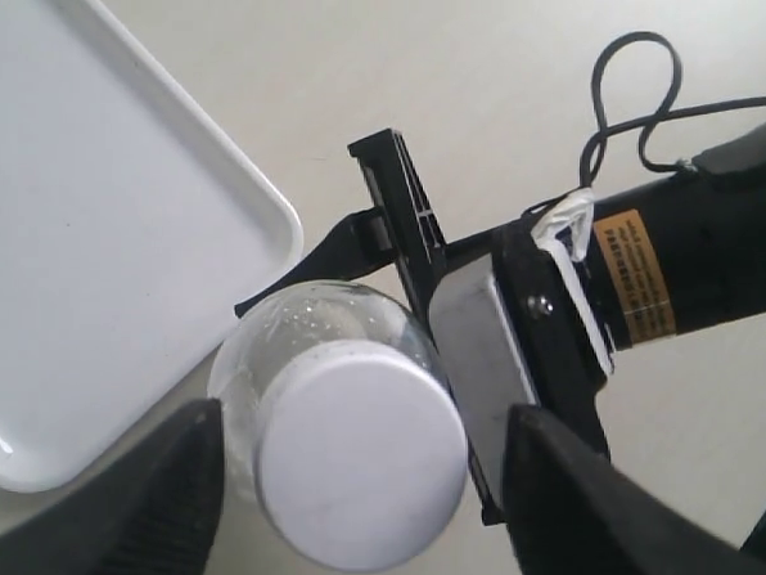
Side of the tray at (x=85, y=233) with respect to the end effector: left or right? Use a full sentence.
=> To line up with the tray at (x=85, y=233), the gripper must shift left.
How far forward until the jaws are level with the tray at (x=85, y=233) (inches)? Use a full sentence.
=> To be level with the tray at (x=85, y=233), the gripper must still advance 8.5 in.
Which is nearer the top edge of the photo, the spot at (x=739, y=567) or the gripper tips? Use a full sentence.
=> The gripper tips are nearer the top of the photo than the spot at (x=739, y=567).
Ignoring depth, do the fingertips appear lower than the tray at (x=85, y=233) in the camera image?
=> Yes.
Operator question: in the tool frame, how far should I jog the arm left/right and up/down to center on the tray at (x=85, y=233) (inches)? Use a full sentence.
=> Aligning the claw with the tray at (x=85, y=233) in the gripper frame takes 5.8 in to the left and 0.8 in down.
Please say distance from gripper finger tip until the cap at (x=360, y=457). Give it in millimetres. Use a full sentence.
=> The cap at (x=360, y=457) is located 3 mm from the end effector's fingertips.
